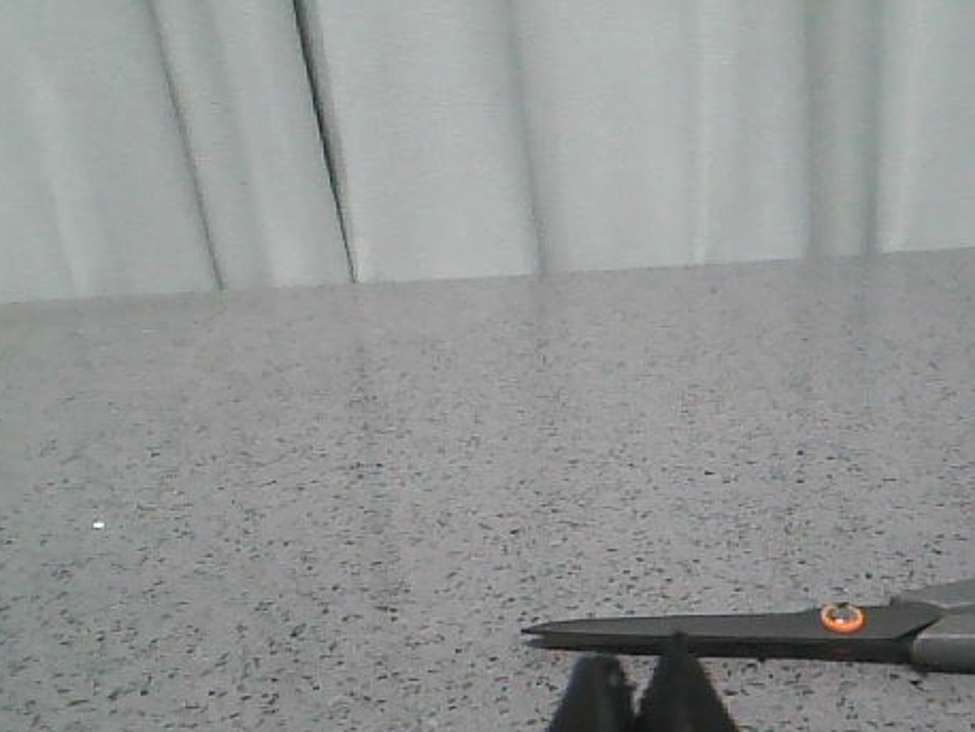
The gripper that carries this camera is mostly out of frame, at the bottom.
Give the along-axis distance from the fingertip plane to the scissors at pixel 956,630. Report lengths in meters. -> Approximately 0.126 meters.
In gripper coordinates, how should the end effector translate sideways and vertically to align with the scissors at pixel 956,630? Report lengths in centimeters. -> Shift 8.0 centimeters to the right and 6.4 centimeters down.
